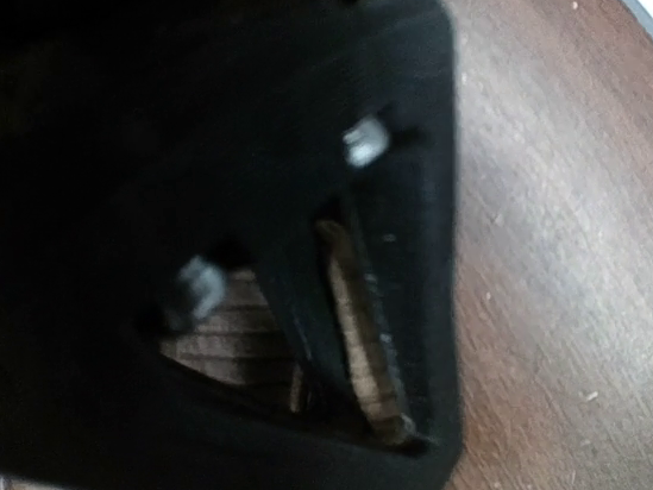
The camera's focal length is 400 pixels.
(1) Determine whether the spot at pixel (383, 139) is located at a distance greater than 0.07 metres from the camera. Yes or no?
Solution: No.
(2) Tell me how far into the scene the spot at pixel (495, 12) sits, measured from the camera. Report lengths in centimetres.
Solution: Approx. 8.6 centimetres.
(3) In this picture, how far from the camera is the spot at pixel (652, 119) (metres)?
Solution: Approx. 0.076 metres.
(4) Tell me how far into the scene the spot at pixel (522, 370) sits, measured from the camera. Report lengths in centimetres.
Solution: Approx. 8.7 centimetres.
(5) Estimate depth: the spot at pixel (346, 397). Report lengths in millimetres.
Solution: Approx. 82 millimetres.
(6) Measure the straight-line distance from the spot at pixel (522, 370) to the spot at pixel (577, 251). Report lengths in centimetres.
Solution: Approx. 3.2 centimetres.
